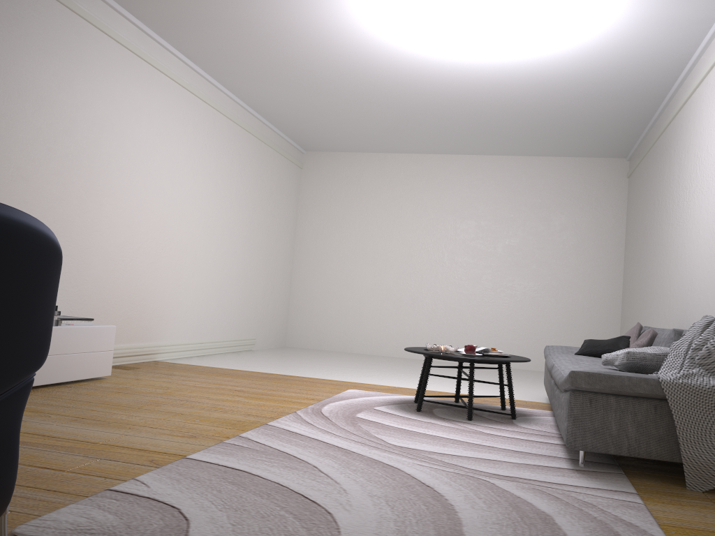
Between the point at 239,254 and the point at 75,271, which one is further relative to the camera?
the point at 239,254

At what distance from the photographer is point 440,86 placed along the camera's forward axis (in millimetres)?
6784

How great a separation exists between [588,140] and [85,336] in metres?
6.64

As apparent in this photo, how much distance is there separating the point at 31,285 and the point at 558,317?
8.99m

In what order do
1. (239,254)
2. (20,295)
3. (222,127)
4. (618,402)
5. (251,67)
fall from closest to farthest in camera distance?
(20,295) → (618,402) → (251,67) → (222,127) → (239,254)

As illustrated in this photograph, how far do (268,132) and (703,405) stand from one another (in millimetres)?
7158

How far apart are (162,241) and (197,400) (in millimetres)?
2667

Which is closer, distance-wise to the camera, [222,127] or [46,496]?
[46,496]

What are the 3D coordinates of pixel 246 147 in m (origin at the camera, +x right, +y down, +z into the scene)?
(-1.79, -1.60, 8.15)

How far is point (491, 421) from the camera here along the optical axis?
167 inches

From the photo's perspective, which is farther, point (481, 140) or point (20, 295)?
point (481, 140)

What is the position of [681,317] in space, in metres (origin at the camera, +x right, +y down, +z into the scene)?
(2.70, 0.44, 5.58)

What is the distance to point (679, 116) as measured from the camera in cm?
616

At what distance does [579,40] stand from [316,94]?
3181 millimetres

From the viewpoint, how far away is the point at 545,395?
244 inches

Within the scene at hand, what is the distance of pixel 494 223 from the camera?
9.43m

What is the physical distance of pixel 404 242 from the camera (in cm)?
971

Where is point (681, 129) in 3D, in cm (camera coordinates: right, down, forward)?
(291, -135, 601)

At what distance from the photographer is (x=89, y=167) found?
5.28 meters

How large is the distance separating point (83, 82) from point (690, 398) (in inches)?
197

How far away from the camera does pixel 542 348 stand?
9.13m

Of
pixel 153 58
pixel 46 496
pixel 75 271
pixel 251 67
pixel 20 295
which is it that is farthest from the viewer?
pixel 251 67

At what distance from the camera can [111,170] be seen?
5556mm
